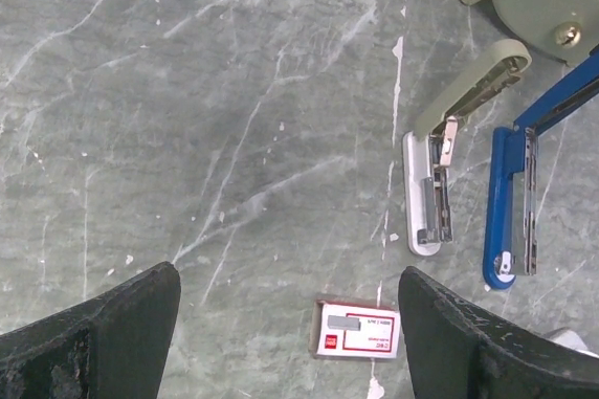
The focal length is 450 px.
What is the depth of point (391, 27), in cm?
39.2
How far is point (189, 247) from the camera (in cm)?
30.7
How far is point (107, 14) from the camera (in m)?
0.296
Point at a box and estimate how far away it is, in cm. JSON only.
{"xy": [354, 332], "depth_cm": 33.6}
